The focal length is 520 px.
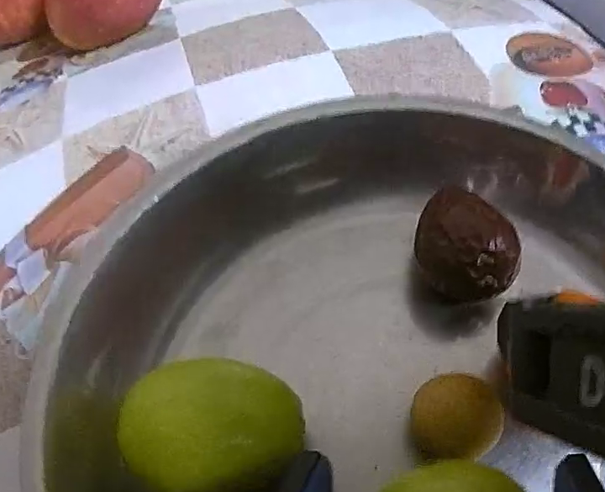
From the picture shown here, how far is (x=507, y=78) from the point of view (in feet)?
0.76

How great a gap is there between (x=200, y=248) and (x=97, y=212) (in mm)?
57

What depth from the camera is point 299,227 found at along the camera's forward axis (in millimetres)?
188

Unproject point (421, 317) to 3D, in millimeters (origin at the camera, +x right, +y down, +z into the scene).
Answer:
(40, 24, 168)

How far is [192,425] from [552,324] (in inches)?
3.58

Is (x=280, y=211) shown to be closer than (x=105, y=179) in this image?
Yes

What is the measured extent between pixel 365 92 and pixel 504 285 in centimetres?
11.5

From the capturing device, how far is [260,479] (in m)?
0.12

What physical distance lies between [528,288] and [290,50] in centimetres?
16.0

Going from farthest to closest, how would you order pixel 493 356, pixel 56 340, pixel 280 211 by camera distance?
pixel 280 211 → pixel 493 356 → pixel 56 340

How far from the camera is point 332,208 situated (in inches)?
7.49

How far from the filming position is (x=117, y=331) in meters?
0.15

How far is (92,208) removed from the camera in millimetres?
200

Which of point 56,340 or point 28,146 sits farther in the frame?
point 28,146

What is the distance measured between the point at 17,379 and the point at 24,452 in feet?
0.18

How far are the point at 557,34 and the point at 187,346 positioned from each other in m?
0.25

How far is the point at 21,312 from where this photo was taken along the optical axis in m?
0.18

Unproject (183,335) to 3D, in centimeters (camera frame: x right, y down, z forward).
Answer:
(-4.0, 2.8, 16.7)

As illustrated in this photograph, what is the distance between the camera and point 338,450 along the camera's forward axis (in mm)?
145

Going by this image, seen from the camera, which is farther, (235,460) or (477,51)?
(477,51)

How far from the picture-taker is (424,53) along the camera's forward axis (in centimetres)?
24.1

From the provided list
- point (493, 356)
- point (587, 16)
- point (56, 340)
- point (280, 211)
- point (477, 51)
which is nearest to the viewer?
point (56, 340)

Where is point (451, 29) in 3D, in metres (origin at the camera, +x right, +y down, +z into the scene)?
(0.072, -0.118, 0.252)
